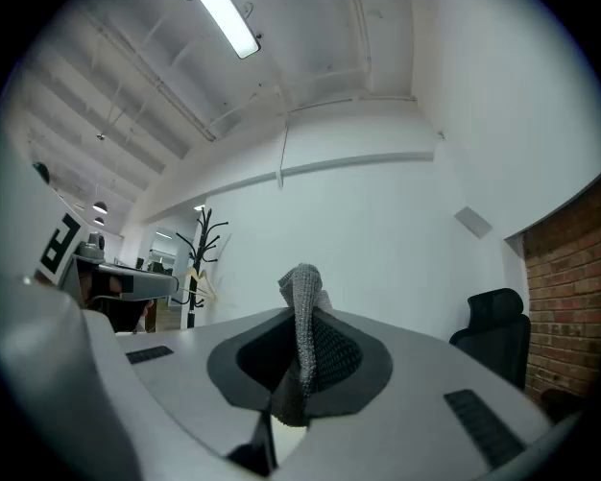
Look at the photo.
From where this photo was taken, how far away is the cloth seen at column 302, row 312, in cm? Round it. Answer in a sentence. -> The cloth seen at column 302, row 312 has a depth from the camera of 10cm.
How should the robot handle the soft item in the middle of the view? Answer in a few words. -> Grip firmly, avoid snagging it
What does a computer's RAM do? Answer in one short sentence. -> It temporarily holds the data and programs the computer is currently using.
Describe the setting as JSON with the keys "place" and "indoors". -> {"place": "office", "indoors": true}
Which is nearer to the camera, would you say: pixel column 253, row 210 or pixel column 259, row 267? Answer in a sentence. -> Of the two, pixel column 253, row 210 and pixel column 259, row 267, the one nearest the camera is pixel column 259, row 267.
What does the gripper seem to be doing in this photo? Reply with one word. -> Grasping
